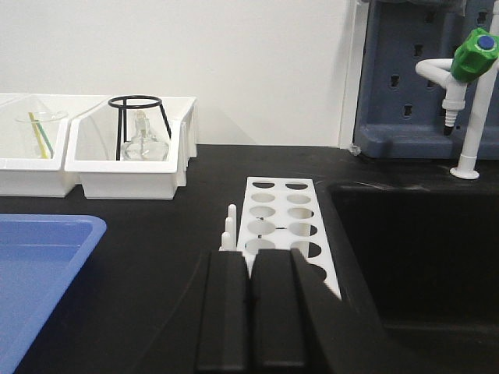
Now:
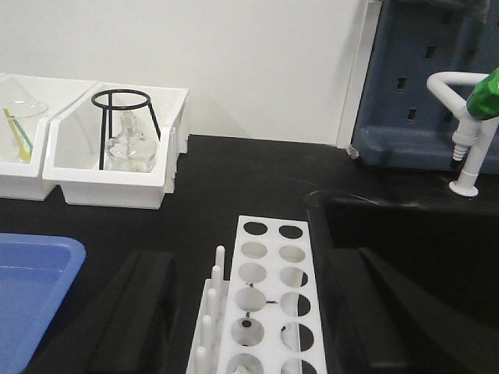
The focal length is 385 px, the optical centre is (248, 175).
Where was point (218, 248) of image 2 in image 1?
[230, 206]
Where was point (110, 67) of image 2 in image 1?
[123, 85]
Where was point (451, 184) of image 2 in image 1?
[452, 170]
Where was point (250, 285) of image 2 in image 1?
[261, 218]
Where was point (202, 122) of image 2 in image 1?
[210, 132]
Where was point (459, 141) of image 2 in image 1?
[449, 106]
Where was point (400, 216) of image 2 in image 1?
[405, 200]
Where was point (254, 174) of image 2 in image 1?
[261, 171]
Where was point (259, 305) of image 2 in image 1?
[269, 231]
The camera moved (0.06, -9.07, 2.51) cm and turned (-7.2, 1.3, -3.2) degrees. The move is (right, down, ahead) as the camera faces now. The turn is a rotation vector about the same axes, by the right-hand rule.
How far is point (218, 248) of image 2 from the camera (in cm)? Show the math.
In image 1: (230, 206)
Lens distortion: small
With the camera's turn undone = (230, 206) rotated by (7.2, -1.3, 3.2) degrees = (221, 156)
Shift in y = 156 - 248 = -92 px
Pixels from centre = 156 - 175 = -19 px
Depth = (focal length * move down - pixels from centre * move ahead) / shift = (385 * (-9.07) - (-19) * 2.51) / (-92) = (-3491.95 - (-47.69)) / (-92) = -3444.26 / (-92) = 37.4 cm
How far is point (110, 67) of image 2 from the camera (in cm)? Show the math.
In image 1: (123, 85)
Lens distortion: small
With the camera's turn undone = (123, 85) rotated by (7.2, -1.3, 3.2) degrees = (115, 24)
Shift in y = 24 - 67 = -43 px
Pixels from centre = 24 - 175 = -151 px
Depth = (focal length * move down - pixels from centre * move ahead) / shift = (385 * (-9.07) - (-151) * 2.51) / (-43) = (-3491.95 - (-379.01)) / (-43) = -3112.94 / (-43) = 72.4 cm
